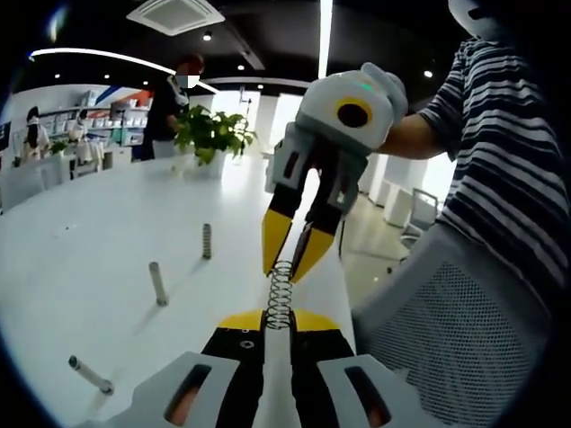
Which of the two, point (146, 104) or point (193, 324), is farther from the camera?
point (146, 104)

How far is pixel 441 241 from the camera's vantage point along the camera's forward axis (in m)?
0.16

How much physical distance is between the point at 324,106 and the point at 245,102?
262.5cm

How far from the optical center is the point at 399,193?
342.8cm

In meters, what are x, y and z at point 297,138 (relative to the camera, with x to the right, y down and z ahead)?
(0.010, -0.065, 0.156)

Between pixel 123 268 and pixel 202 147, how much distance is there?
63.8 centimetres

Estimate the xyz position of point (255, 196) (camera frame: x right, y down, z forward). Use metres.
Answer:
(-0.100, -0.059, 0.635)

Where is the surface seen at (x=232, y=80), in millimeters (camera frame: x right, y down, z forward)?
(-1430, -3692, 4155)

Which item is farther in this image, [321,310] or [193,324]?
[321,310]

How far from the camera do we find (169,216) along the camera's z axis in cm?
38.1

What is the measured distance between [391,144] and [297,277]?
261 mm

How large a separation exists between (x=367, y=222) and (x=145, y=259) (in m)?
3.69

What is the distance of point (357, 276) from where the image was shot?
178.5 centimetres

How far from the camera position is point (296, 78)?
13.017 feet

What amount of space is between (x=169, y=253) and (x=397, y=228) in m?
4.08

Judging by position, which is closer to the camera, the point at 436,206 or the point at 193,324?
the point at 193,324

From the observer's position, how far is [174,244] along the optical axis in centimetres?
29.1

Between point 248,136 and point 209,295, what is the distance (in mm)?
788

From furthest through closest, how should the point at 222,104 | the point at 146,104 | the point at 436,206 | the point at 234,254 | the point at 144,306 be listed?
the point at 222,104, the point at 146,104, the point at 436,206, the point at 234,254, the point at 144,306

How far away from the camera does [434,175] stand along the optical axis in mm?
3355

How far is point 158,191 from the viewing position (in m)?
0.52

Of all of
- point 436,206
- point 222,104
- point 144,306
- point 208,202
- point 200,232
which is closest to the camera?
point 144,306

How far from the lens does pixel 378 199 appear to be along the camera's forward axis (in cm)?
454.5
